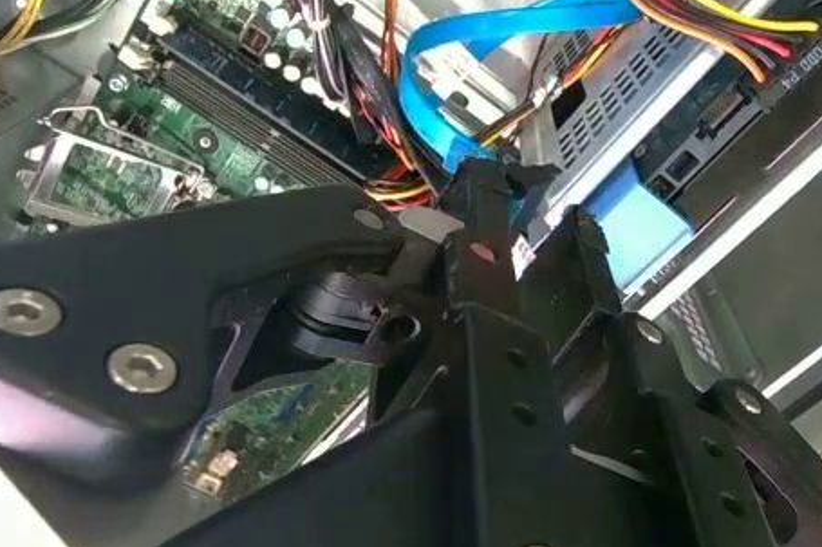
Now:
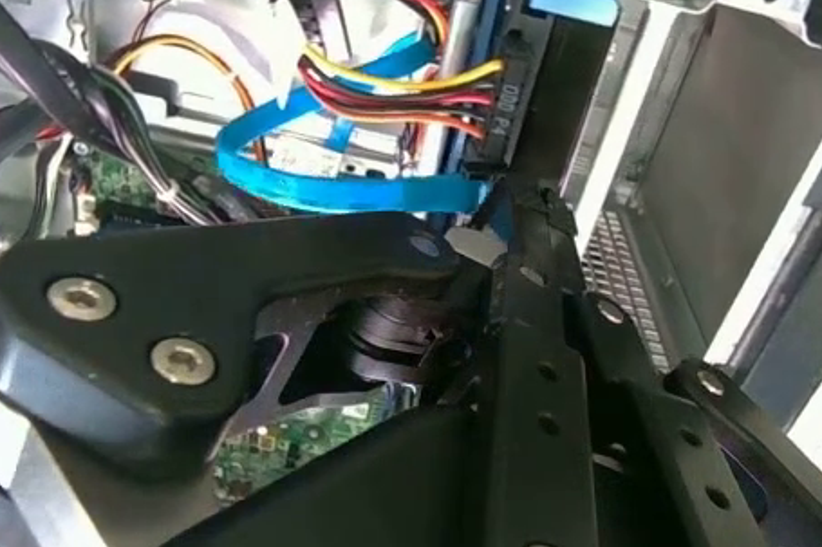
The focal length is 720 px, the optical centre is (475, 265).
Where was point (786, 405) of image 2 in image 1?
out of view
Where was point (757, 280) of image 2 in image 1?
out of view
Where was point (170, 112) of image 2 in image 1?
out of view
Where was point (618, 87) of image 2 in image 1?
out of view
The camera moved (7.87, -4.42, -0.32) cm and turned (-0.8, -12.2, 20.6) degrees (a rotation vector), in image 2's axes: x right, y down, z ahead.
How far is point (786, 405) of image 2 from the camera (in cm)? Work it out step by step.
In image 1: out of view, so can't triangulate
Depth ~ 17.4 cm
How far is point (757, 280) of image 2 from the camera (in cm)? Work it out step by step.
In image 1: out of view, so can't triangulate
Depth ~ 16.2 cm
